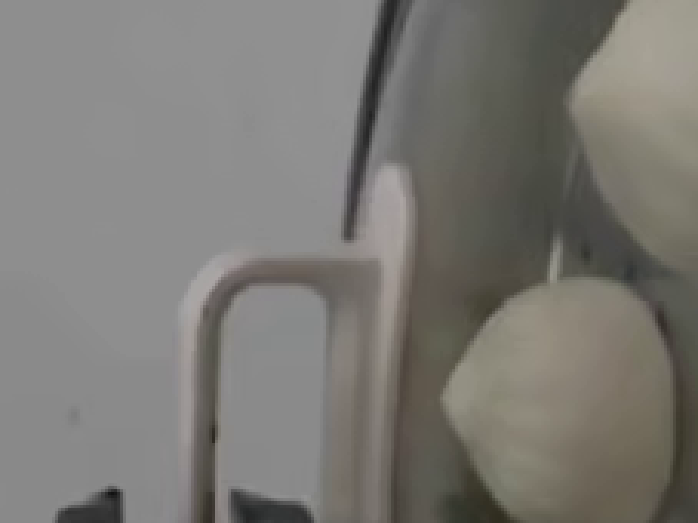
the spot at pixel (278, 155) distance from lens (centimetres) = 53.1
spatial distance the spot at pixel (490, 118) to the lid handle @ (287, 398) (centimetres) = 26.8
viewer distance to the spot at pixel (299, 198) (centimetres) = 53.6
depth order the spot at pixel (490, 118) vs the lid handle @ (287, 398) - farther = lid handle @ (287, 398)
the spot at pixel (4, 1) depth value (centimetres) = 49.2
sensor-to-spot at pixel (241, 441) distance (centimetres) = 54.4
which farther the spot at pixel (613, 69) or the spot at pixel (56, 59) = spot at pixel (56, 59)
